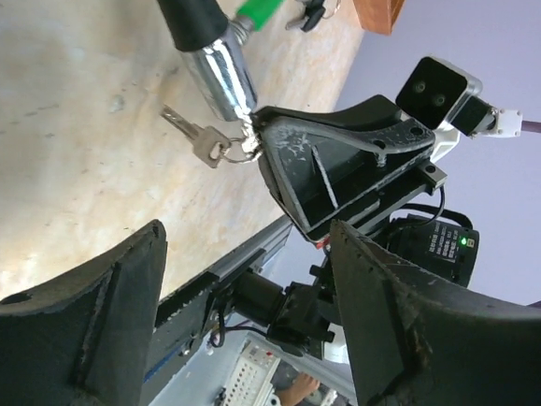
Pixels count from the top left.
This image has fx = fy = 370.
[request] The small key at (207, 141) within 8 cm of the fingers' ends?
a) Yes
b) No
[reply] a) Yes
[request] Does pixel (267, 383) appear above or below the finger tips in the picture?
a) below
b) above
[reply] a) below
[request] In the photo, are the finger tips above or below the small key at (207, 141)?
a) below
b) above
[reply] a) below
